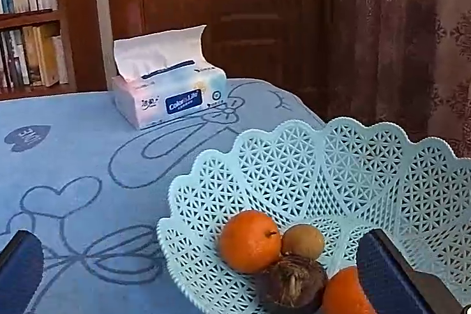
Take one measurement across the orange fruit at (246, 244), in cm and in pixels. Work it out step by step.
Real size ≈ 3.8 cm
Edges: (225, 260), (274, 223)
Size in the image = √((274 − 225)² + (260 − 223)²) = 61 px
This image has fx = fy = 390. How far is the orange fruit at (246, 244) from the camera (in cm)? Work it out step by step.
Distance = focal length × real size ÷ size in the image = 390 × 3.8 ÷ 61 = 24.3 cm
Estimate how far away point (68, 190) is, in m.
0.350
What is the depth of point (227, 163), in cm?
29.4
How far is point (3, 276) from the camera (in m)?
0.086
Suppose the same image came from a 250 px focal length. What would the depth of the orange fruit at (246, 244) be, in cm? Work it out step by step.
Distance = focal length × real size ÷ size in the image = 250 × 3.8 ÷ 61 = 15.6 cm
